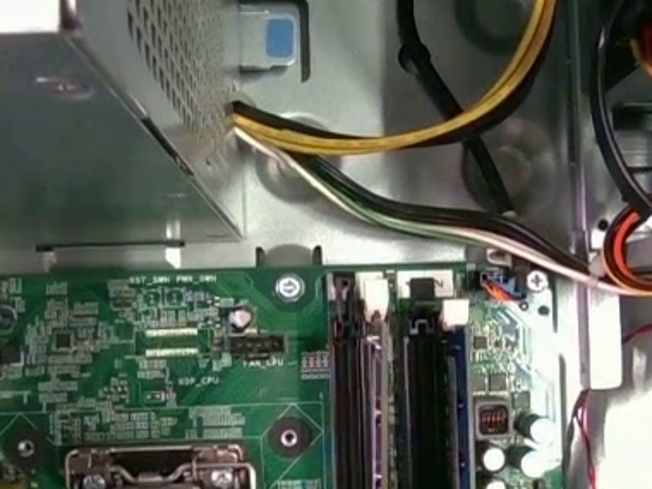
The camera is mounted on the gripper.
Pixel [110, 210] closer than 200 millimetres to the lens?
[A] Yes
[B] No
[A]
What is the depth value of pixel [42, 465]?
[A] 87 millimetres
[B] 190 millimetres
[B]
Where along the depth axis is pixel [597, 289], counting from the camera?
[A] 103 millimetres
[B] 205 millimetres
[B]
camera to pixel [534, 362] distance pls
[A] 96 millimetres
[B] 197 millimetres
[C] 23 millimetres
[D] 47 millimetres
[B]
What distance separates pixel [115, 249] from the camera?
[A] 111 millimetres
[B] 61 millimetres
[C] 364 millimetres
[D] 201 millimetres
[D]
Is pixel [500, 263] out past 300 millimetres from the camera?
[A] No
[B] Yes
[A]
